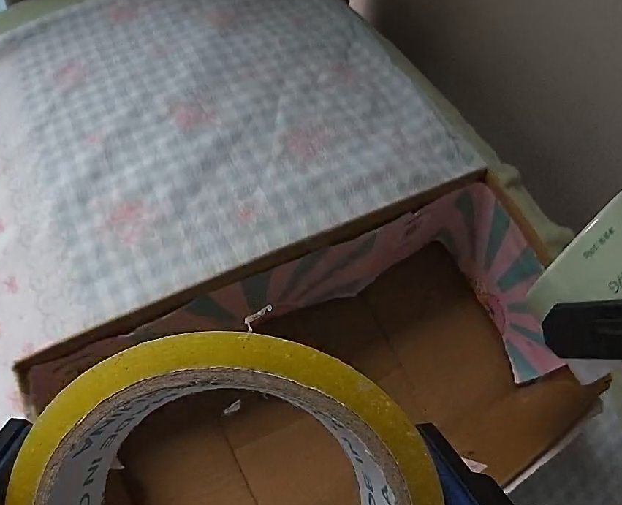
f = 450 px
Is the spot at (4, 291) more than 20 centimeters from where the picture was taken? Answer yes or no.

yes

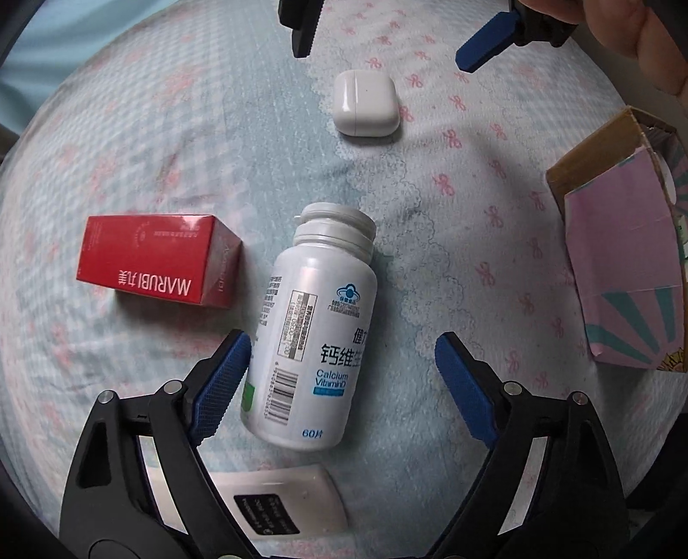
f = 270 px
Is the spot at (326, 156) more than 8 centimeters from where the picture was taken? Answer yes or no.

yes

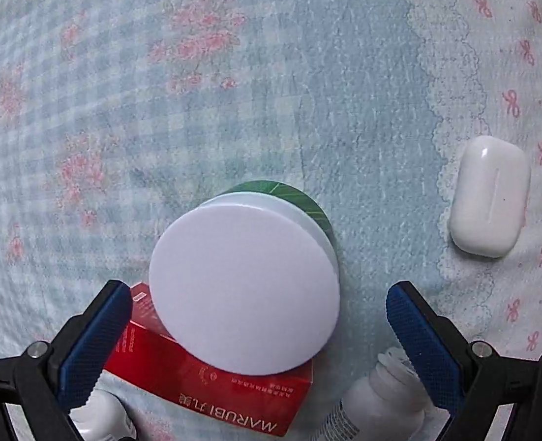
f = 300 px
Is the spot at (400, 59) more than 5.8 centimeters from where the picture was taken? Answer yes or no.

yes

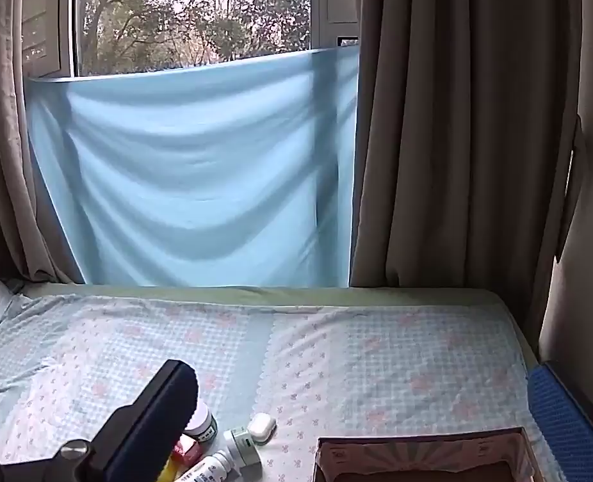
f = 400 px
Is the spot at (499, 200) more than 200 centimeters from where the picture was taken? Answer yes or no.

no

